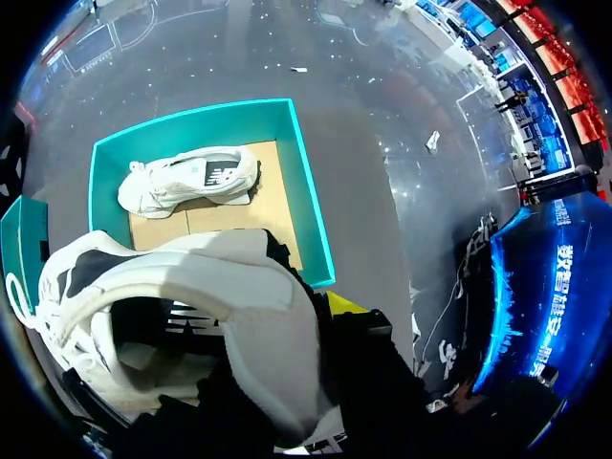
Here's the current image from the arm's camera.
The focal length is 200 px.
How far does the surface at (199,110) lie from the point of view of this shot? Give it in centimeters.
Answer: ~24.7 centimeters
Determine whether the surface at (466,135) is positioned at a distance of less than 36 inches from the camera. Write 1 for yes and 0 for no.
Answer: 0
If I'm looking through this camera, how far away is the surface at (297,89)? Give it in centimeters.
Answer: ~46.5 centimeters
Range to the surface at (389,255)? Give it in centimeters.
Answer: ~48.4 centimeters
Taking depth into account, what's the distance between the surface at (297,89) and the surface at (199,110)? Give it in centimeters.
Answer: ~31.5 centimeters
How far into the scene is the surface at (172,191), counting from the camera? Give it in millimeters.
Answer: ~255 millimeters
